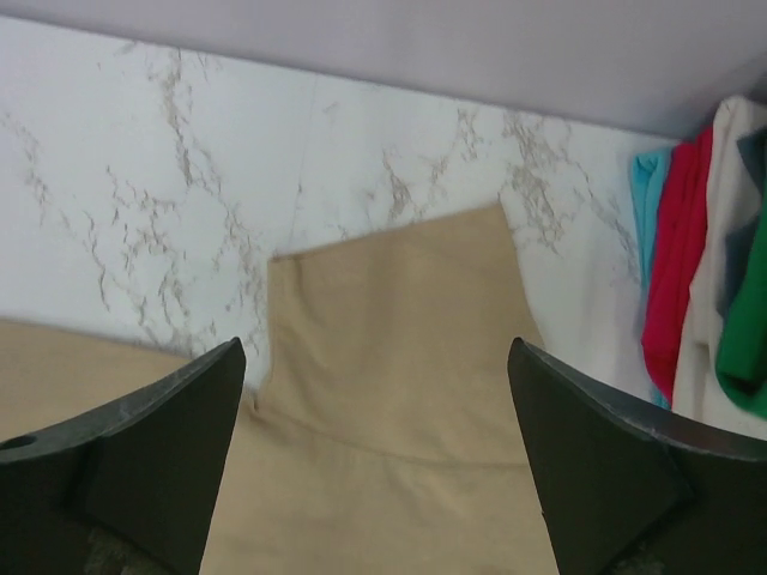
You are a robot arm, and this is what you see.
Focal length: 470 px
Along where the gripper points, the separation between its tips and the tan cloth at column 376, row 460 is 33 mm.
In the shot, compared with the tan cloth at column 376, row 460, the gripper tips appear higher.
